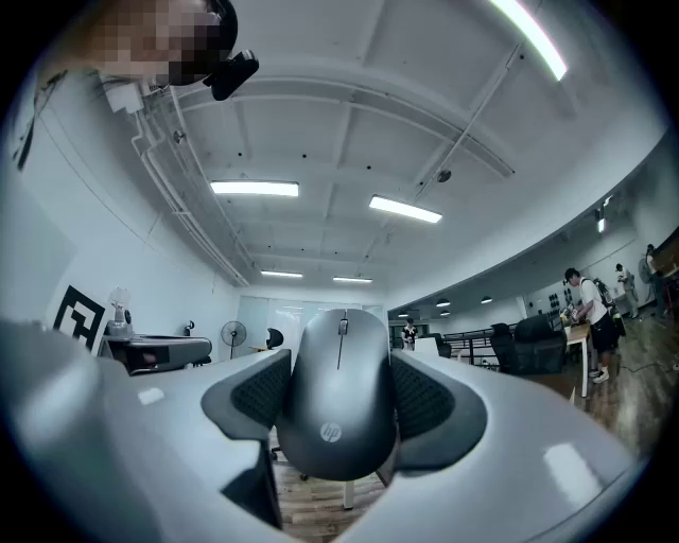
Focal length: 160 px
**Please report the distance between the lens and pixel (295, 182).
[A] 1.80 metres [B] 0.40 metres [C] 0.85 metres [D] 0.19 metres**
A

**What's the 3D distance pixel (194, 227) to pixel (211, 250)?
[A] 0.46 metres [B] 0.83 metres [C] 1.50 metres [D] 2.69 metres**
B

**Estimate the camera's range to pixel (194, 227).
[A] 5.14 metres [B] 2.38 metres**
B

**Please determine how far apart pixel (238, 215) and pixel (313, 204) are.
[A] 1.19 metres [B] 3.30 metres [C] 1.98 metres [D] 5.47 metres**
C

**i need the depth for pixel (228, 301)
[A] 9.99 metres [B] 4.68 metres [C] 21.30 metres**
B

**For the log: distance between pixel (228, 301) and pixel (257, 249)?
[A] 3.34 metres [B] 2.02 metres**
B

